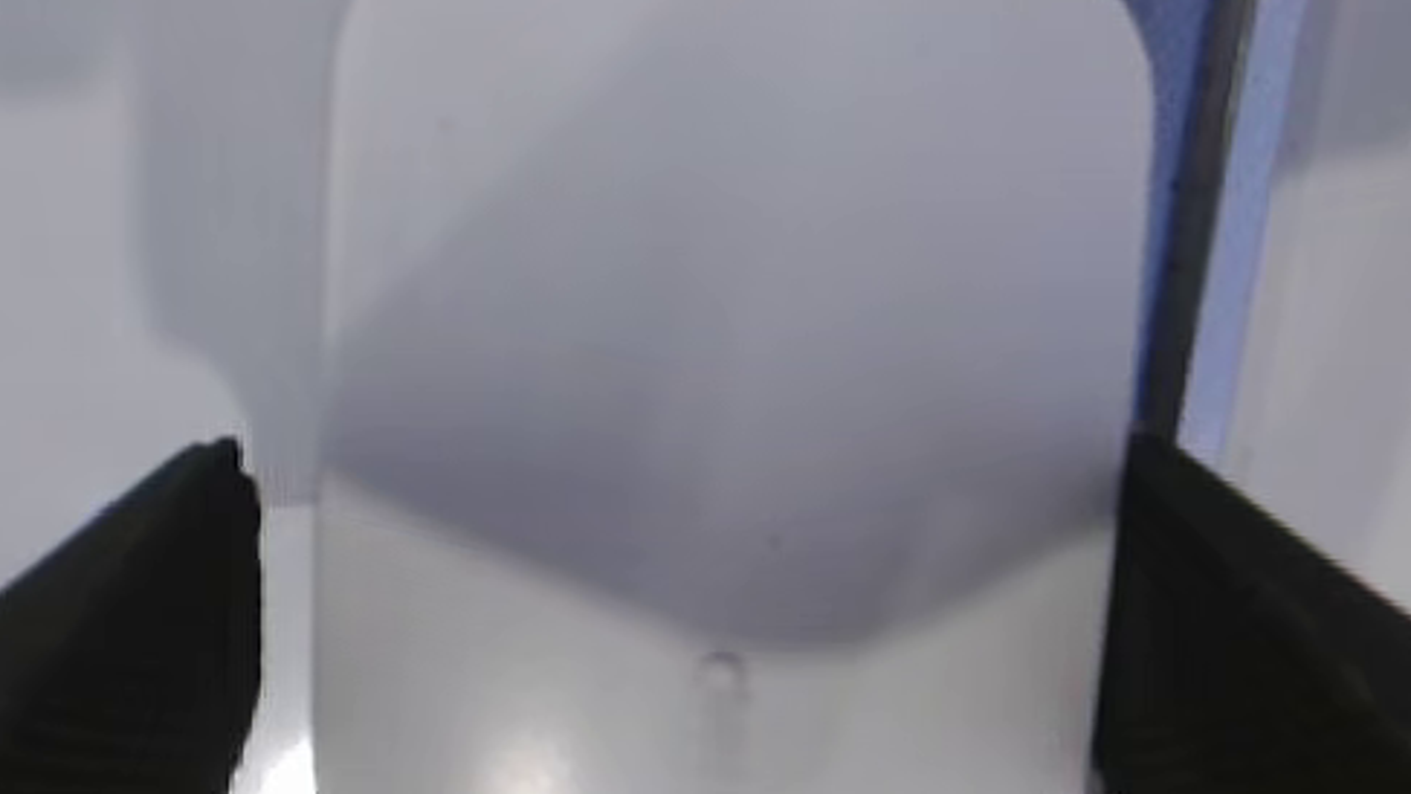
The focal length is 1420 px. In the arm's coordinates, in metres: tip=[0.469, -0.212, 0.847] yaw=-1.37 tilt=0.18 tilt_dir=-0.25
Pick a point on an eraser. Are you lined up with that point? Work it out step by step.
Eraser: at (728, 427)
Where the gripper would land: (662, 526)
Error right in the image ≈ 0.005 m
Error up in the image ≈ 0.012 m
Image right, in the arm's axes = (cos(yaw), sin(yaw)) = (cos(-1.37), sin(-1.37)) = (0.199, -0.980)
Image up, in the arm's axes = (-sin(yaw), cos(yaw)) = (0.980, 0.199)
Move = error right * image right + error up * image up = 0.005 * (0.199, -0.980) + 0.012 * (0.980, 0.199) = (0.013, -0.003) m
New position = tip + move = (0.469, -0.212) + (0.013, -0.003) = (0.482, -0.215) m
Length of the move = sqrt(0.013^2 + (-0.003)^2) = 0.013 m
Lined up (within 0.02 m)? 0.013 < 0.02, so yes
